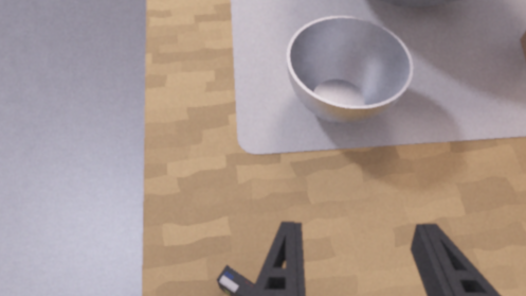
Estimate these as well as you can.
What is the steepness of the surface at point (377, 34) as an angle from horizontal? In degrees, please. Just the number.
84
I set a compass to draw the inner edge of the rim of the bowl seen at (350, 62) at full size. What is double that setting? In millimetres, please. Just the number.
81
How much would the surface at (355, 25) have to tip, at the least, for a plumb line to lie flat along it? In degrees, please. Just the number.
6
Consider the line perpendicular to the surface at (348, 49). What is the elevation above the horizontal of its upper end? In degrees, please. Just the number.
27
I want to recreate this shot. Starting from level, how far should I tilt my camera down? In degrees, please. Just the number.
59
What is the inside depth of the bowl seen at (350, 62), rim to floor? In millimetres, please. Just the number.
44
